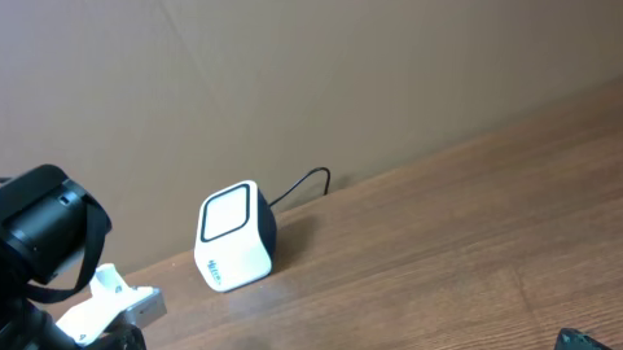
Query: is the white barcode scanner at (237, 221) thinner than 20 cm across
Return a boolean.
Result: true
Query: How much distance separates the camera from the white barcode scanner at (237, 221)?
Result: 52.0 cm
